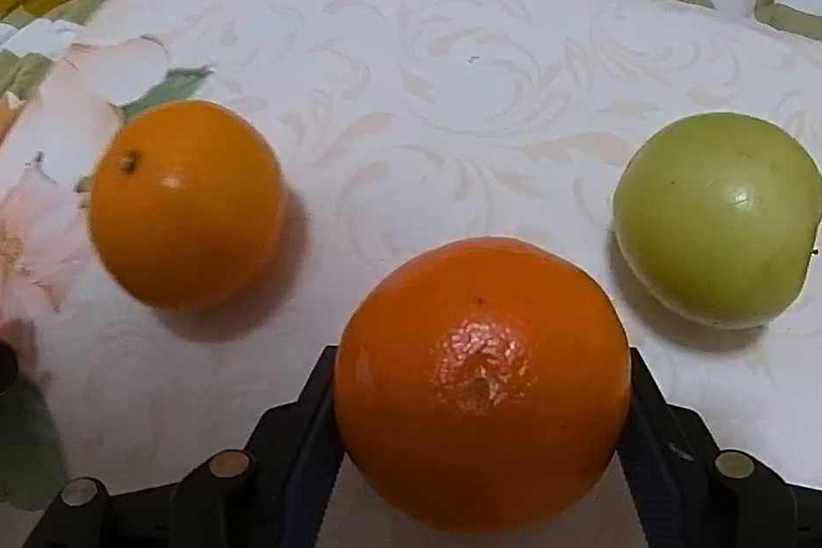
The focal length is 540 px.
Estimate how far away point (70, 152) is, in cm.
17.5
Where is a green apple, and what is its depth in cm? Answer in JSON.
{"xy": [720, 202], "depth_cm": 10.6}
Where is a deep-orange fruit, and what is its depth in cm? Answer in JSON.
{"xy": [483, 368], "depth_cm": 8.1}
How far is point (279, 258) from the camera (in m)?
0.151
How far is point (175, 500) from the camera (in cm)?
6.1
